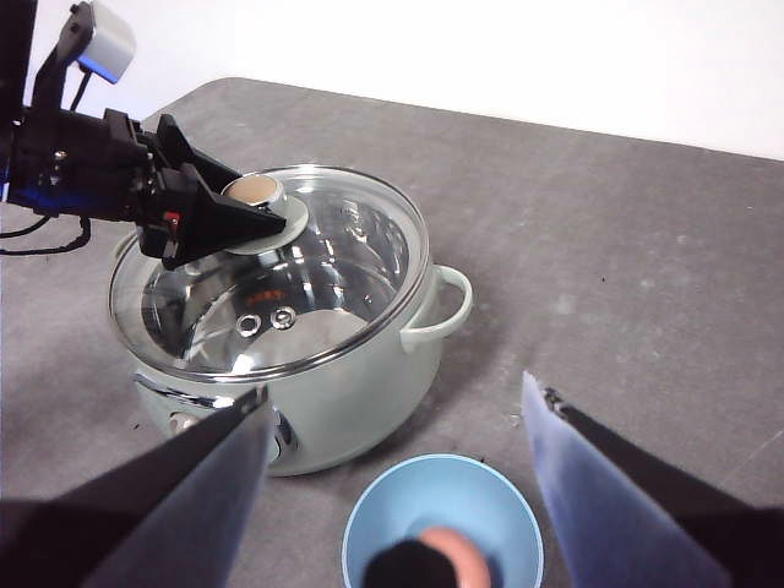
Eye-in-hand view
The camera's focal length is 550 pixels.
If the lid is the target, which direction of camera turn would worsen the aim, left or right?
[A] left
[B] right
[B]
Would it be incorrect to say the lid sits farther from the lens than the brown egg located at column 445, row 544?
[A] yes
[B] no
[B]
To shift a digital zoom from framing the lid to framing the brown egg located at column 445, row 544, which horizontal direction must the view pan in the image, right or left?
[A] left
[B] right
[B]
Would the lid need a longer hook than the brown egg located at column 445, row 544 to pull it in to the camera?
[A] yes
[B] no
[A]
